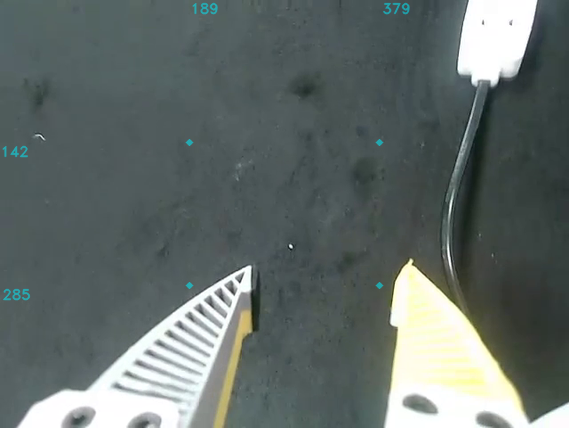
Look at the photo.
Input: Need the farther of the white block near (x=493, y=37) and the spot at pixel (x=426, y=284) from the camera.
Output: The white block near (x=493, y=37), by depth.
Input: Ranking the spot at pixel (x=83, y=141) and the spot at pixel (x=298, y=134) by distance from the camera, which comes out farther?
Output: Probably the spot at pixel (x=83, y=141).
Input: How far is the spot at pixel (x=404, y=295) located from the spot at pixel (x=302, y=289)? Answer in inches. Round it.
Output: I get 3 inches.
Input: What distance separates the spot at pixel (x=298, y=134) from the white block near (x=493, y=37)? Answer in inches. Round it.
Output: Estimated: 4 inches.
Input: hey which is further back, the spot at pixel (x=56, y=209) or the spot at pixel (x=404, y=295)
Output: I think the spot at pixel (x=56, y=209).
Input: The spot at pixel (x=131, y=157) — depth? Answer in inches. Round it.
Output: Maybe 10 inches.
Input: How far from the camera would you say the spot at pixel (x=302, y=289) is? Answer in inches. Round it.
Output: About 8 inches from the camera.
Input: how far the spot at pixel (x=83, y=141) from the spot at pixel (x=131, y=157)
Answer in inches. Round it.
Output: 2 inches or so.
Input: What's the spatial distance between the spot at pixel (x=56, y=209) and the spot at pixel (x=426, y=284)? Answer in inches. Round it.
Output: Estimated: 9 inches.
